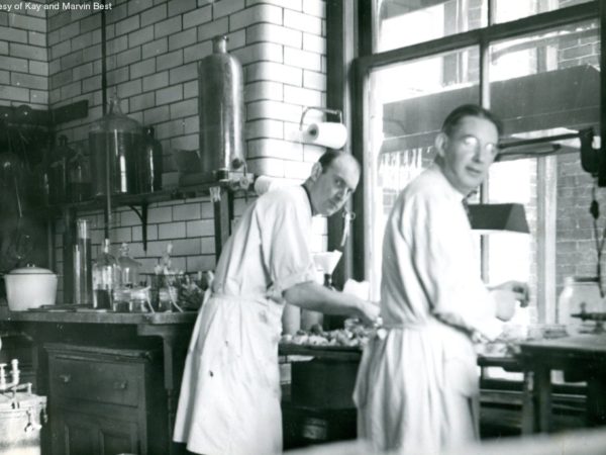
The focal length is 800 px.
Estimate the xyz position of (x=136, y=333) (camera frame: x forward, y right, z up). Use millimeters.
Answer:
(3617, -747, -474)

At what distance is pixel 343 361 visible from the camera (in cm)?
313

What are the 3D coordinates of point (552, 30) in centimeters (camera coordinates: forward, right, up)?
(341, 106, 83)

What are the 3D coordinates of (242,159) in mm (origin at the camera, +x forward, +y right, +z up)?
(3805, -284, 322)

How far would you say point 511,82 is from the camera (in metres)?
3.51

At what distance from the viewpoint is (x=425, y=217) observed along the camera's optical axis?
2326 mm

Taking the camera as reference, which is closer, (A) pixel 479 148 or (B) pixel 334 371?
(A) pixel 479 148

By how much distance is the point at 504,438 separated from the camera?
265 centimetres

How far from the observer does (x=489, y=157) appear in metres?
2.39

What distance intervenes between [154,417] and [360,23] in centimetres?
221

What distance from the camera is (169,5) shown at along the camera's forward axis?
4.54 m

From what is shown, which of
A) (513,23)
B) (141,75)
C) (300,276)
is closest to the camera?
(300,276)

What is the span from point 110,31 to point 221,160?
1665mm

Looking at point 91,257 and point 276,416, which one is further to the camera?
point 91,257

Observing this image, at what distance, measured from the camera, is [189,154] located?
4.08 meters

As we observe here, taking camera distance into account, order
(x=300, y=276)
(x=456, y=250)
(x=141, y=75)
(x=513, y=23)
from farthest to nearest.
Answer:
(x=141, y=75), (x=513, y=23), (x=300, y=276), (x=456, y=250)

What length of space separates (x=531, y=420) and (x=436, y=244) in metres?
0.55

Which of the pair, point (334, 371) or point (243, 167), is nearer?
point (334, 371)

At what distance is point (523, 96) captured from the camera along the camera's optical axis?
349 centimetres

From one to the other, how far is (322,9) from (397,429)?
2.55 metres

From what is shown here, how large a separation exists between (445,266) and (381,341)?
0.34 meters

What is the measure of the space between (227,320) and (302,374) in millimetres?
408

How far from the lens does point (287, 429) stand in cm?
329
